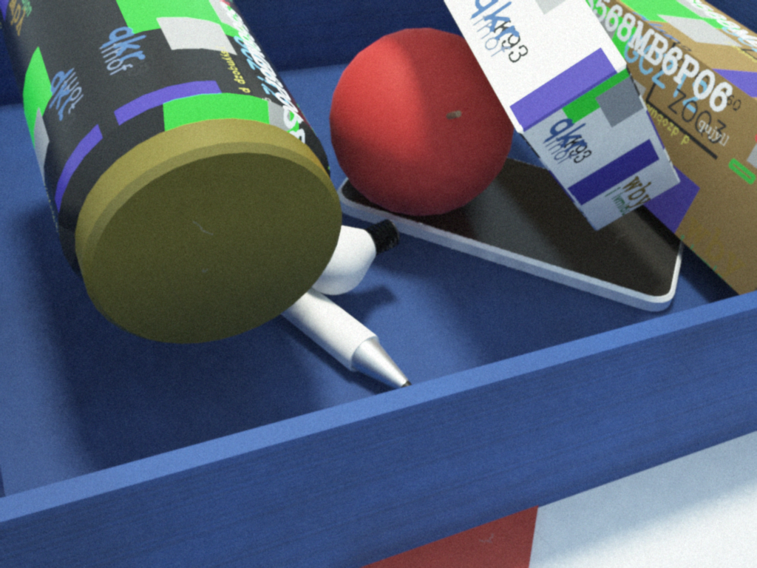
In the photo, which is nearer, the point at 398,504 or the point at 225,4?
the point at 398,504

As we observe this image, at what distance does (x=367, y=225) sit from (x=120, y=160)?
6.85 inches

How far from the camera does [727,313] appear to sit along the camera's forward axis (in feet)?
0.868

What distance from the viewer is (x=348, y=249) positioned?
0.328 metres

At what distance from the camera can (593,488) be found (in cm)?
30.5

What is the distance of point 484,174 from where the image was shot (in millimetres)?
358

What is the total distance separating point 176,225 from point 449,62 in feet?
0.488

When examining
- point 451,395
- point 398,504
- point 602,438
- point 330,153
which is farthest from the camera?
point 330,153

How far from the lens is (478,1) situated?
0.295 meters

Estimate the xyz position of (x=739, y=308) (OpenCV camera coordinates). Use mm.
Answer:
(109, 7, 267)

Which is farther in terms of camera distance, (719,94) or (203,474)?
(719,94)

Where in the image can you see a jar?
(172, 163)

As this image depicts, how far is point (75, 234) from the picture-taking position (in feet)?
0.821

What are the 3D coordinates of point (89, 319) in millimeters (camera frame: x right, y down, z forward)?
(-109, 13, 336)

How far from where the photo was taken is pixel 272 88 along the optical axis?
261mm

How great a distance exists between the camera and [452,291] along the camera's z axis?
0.369 metres

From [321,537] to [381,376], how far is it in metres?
0.079

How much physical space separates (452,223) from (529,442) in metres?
0.146
